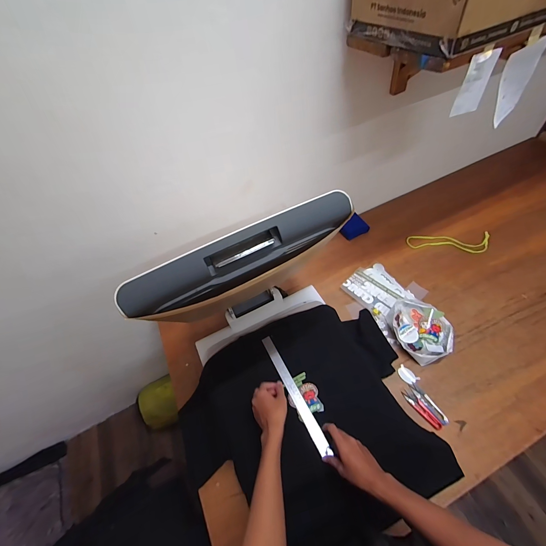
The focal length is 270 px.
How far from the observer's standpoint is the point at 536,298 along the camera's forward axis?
881mm

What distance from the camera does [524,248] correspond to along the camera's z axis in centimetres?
99.7

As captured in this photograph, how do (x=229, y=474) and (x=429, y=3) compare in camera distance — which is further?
(x=229, y=474)

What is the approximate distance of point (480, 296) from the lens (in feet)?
2.983

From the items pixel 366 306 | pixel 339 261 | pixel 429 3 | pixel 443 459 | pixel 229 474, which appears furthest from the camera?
pixel 339 261

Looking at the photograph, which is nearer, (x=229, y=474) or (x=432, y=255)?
(x=229, y=474)

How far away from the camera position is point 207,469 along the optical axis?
0.720m

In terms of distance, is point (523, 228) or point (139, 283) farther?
point (523, 228)

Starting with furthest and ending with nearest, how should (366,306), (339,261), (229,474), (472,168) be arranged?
(472,168) → (339,261) → (366,306) → (229,474)

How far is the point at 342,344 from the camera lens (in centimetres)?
73.4

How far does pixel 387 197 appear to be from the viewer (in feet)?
3.978

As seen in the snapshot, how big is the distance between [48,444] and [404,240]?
2097mm

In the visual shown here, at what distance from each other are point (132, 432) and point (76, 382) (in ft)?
1.386

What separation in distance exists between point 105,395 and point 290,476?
1.407m

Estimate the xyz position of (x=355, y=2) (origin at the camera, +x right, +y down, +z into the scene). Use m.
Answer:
(0.181, -0.589, 0.595)

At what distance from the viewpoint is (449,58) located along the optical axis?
480 mm

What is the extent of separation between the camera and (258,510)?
454mm

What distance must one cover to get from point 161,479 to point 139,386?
0.989 meters

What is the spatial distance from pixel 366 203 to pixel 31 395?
1.923 m

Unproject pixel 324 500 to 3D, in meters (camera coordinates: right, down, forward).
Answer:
(0.122, 0.537, 0.636)

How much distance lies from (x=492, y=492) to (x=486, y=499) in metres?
0.046

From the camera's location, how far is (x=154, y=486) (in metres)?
0.817

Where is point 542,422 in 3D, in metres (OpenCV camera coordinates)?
(0.715, 0.397, 0.704)
